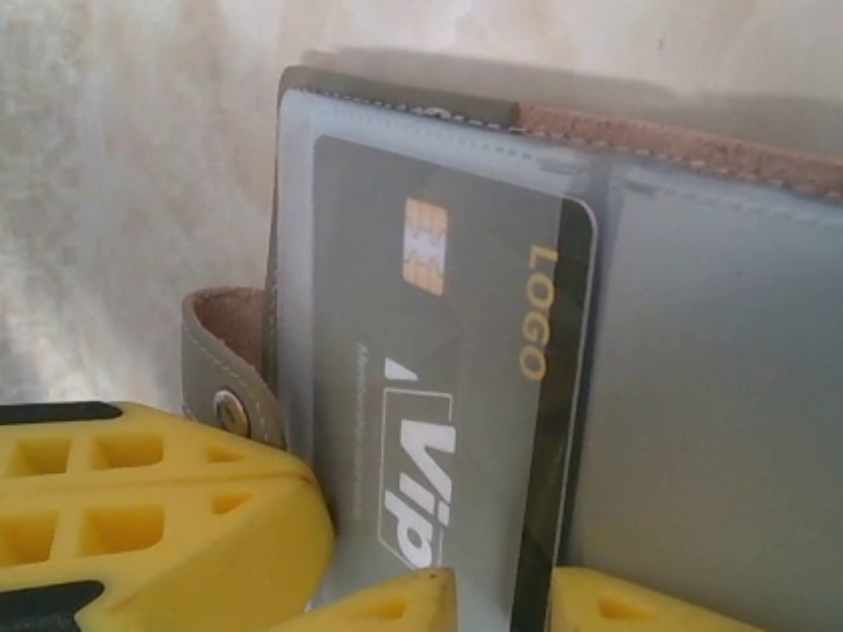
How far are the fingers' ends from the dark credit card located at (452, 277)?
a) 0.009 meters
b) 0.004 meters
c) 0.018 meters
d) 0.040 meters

d) 0.040 meters

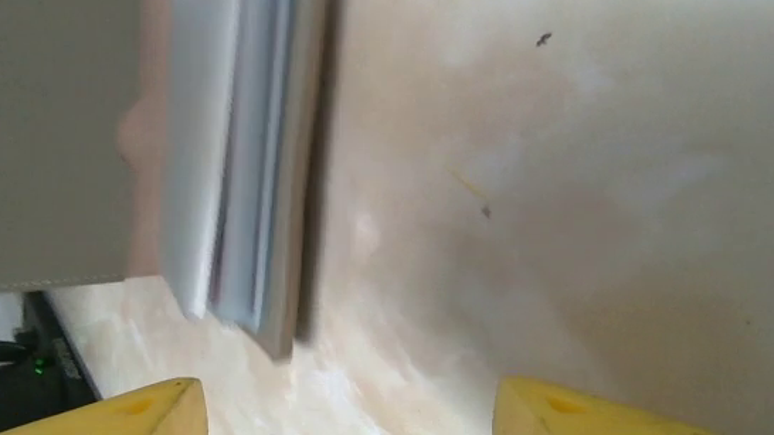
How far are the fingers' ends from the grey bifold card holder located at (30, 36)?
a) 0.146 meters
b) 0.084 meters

a) 0.146 meters

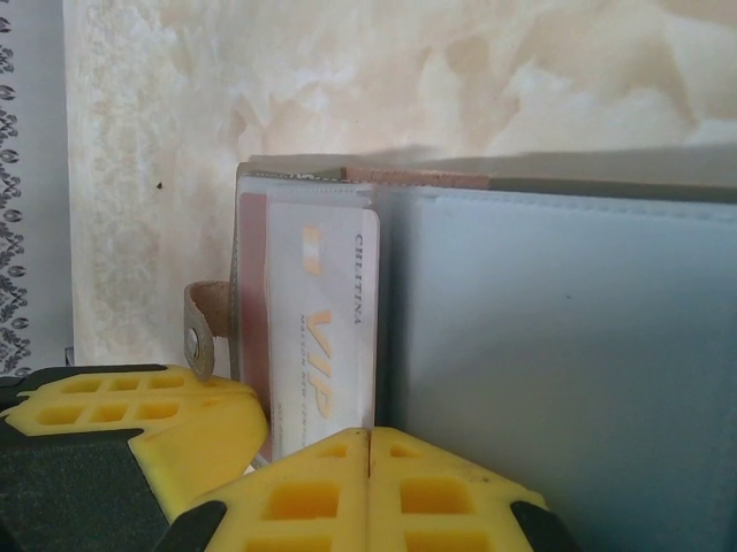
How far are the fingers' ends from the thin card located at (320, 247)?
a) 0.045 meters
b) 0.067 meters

a) 0.045 meters

